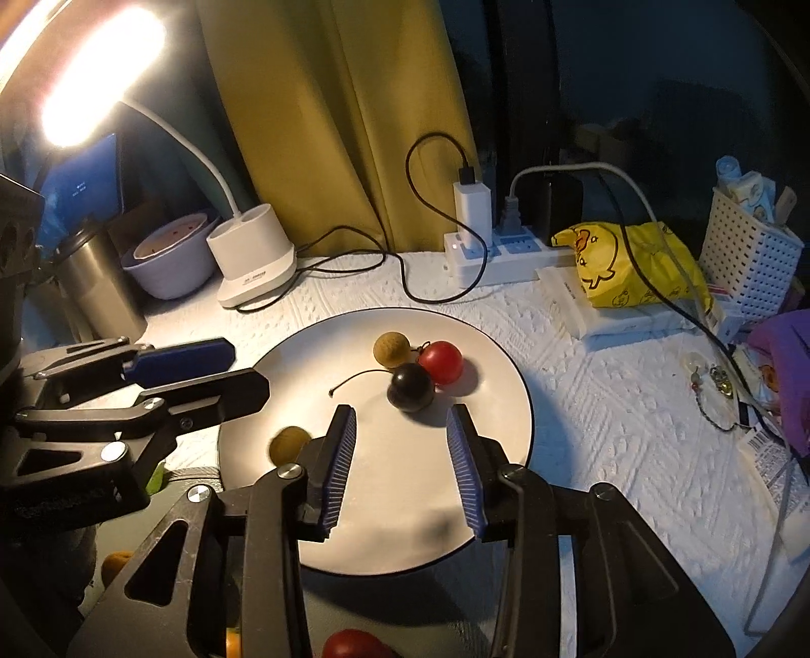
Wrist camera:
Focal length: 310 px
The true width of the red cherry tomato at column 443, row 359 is 1.1 inches.
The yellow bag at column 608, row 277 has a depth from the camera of 7.6 inches.
